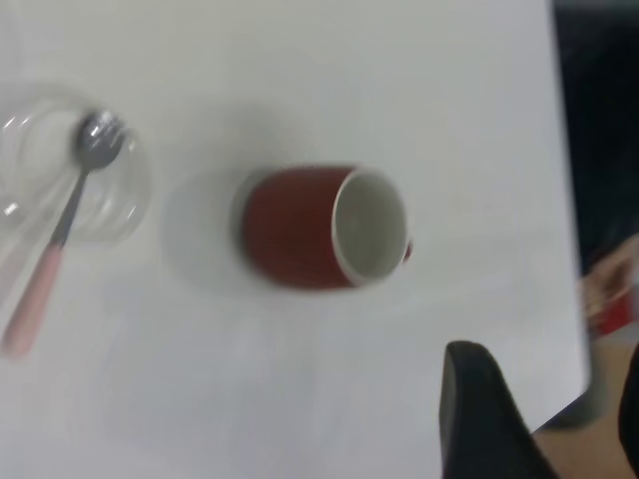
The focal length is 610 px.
Query: Edge to edge, how wide is the red cup in mm? Digits only.
Result: 78
Query: From the image, estimate how long the red cup really is. [mm] Digits only.
Result: 111
Query: what is distance of the spoon to the camera
[mm] Digits only.
Result: 350
Query: depth of the red cup
[mm] Digits only.
Result: 367
